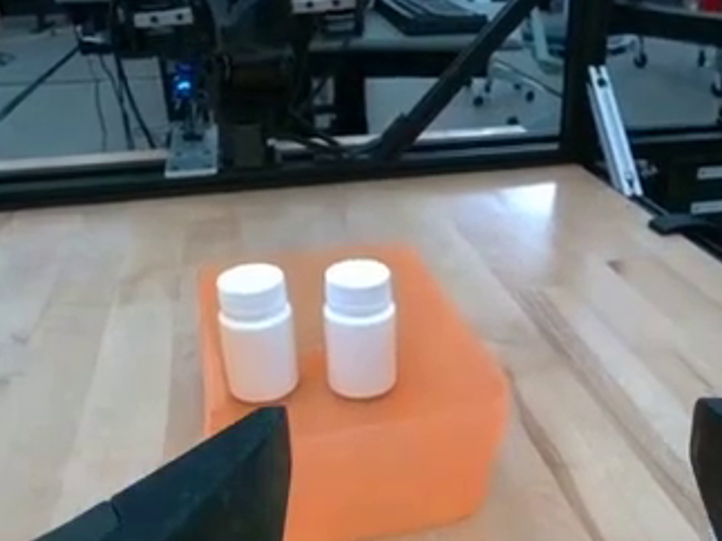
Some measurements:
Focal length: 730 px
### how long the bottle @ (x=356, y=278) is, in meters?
I'd put the bottle @ (x=356, y=278) at 0.076 m.

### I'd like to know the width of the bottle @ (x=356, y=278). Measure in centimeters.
About 3.7 cm.

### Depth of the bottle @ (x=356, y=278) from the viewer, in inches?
15.1 in, roughly.

